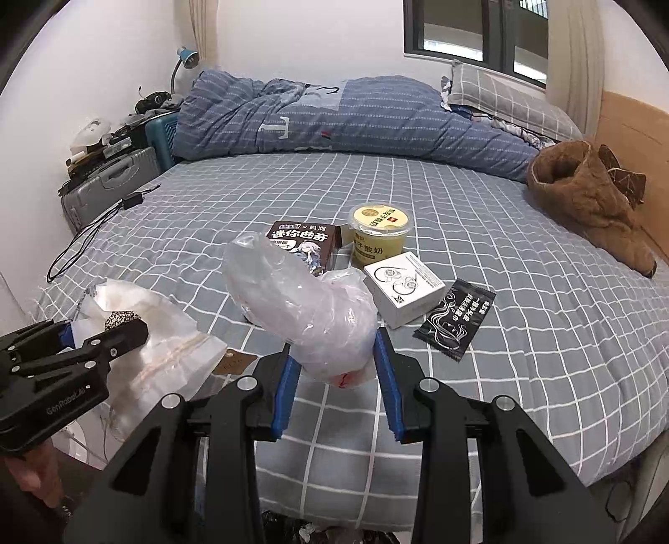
Q: Please compute the straight-line distance between the point at (x=127, y=351) and the point at (x=280, y=292). Use centimeters.
A: 12.2cm.
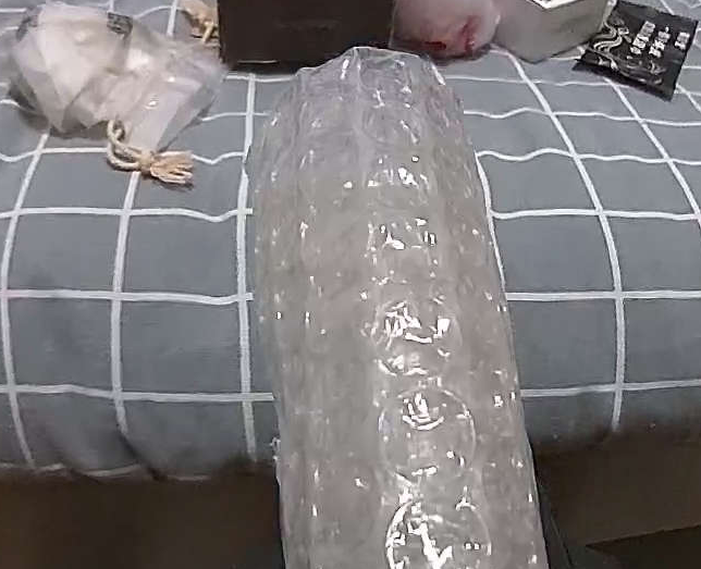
Q: Please compute the straight-line distance between the point at (x=148, y=283) and the point at (x=466, y=269). Use centimeters.
A: 17.6cm.
